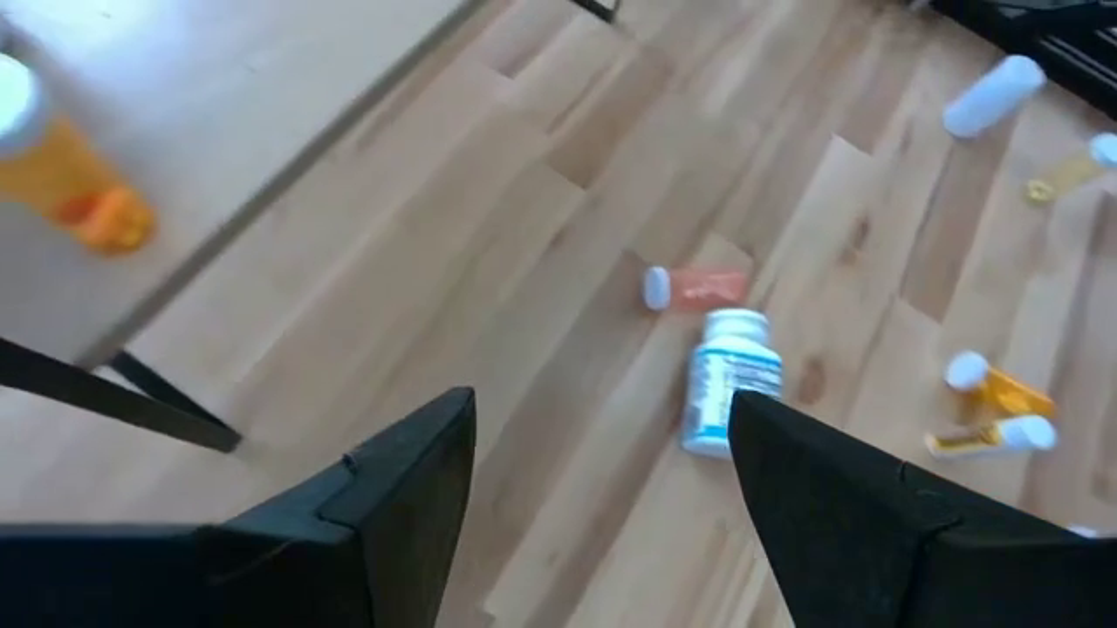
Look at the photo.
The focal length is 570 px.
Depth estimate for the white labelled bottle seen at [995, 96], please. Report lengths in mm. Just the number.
431
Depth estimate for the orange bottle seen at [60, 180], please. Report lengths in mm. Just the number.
146
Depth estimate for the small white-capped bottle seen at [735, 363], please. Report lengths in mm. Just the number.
323
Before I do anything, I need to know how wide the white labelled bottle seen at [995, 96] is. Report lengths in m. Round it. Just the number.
0.03
